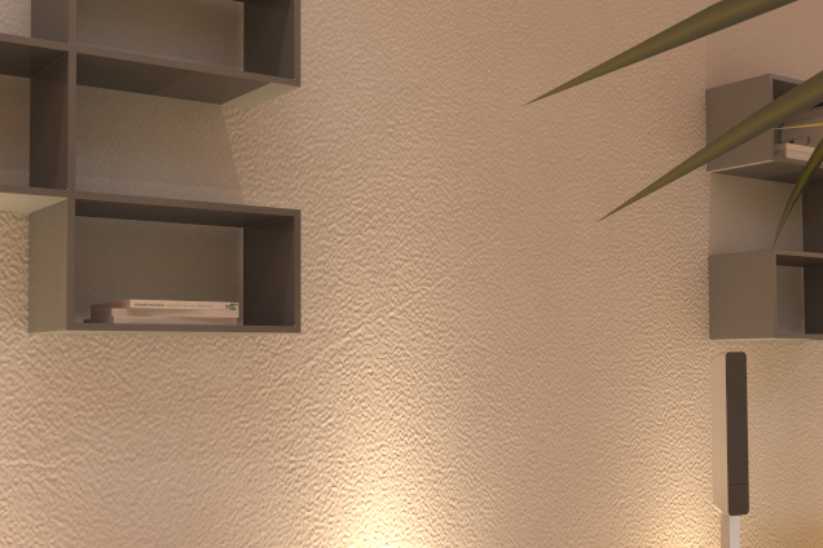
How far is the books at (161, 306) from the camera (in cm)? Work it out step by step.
Edges: (103, 304), (239, 308)
True size ≈ 28.3 cm
Apparent size = √((239 - 103)² + (308 - 304)²) = 136 px
Focal length ≈ 1150 px
Distance = focal length × true size / apparent size = 1150 × 28.3 / 136 = 239.3 cm
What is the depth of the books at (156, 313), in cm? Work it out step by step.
Edges: (92, 312), (239, 314)
True size ≈ 30.4 cm
Apparent size = √((239 - 92)² + (314 - 312)²) = 147 px
Distance = focal length × true size / apparent size = 1150 × 30.4 / 147 = 237.8 cm
